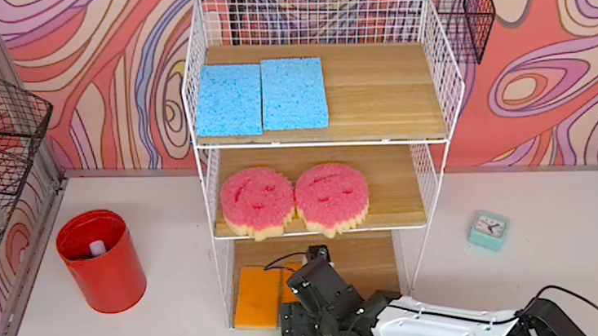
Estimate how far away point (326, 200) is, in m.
0.80
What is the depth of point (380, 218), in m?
0.82
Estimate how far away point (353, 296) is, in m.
0.78
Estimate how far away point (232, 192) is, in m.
0.81
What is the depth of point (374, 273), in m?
1.05
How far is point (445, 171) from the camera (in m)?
0.75
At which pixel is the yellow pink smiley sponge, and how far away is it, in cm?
(333, 198), 80.4 cm
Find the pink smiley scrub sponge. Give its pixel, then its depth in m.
(258, 201), 0.807 m
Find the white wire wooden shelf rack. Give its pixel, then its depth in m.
(316, 120), 0.696 m
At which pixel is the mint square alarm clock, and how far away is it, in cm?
(490, 231), 111.3 cm
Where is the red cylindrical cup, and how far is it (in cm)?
(97, 245), 100.5 cm
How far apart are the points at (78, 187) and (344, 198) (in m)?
0.70
